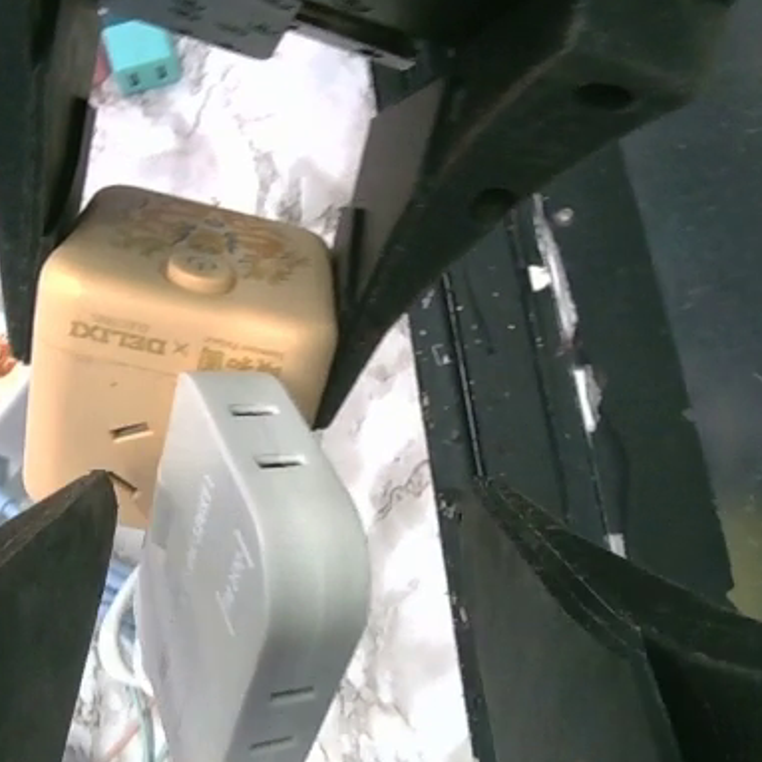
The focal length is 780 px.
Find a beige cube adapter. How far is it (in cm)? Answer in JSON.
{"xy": [164, 287], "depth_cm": 14.3}
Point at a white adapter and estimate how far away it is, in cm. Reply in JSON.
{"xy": [251, 605], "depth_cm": 10.5}
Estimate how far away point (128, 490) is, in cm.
15.8
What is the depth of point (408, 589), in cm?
42.0
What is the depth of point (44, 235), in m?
0.145
